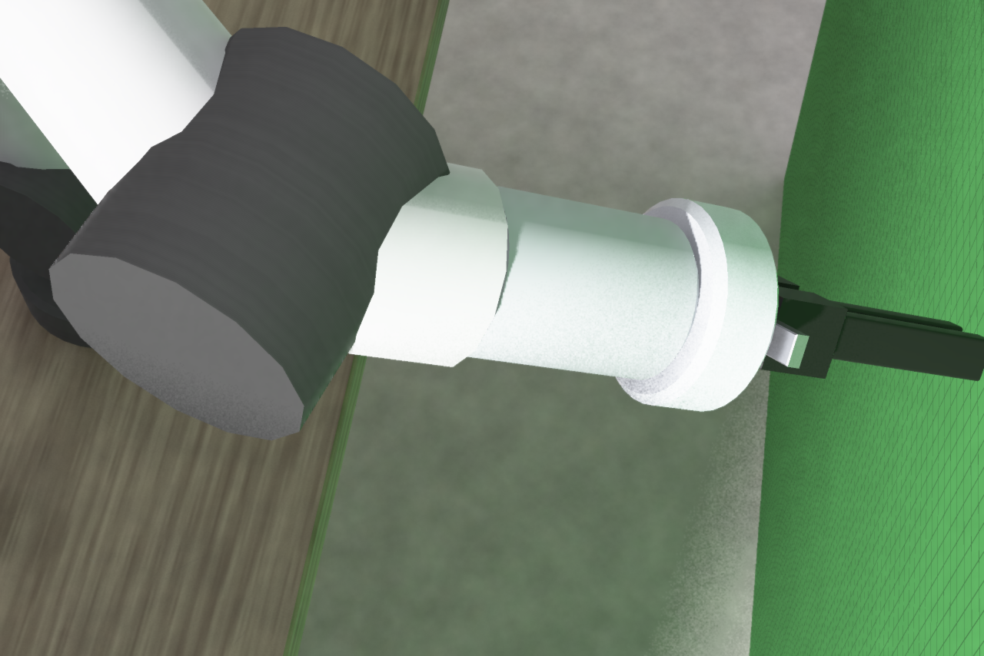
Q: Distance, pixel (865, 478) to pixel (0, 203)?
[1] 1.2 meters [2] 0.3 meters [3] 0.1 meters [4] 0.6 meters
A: 4
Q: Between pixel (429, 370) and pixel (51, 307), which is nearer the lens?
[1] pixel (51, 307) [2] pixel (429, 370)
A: 1
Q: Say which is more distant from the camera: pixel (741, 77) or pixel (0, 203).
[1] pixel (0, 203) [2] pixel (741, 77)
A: 2
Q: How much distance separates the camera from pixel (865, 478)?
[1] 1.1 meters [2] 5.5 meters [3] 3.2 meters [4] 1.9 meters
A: 1
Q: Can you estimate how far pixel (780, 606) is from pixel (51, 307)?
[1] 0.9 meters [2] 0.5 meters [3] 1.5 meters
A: 1
